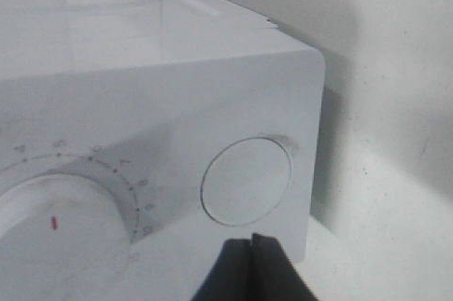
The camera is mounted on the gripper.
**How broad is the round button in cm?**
I'd say 4 cm.

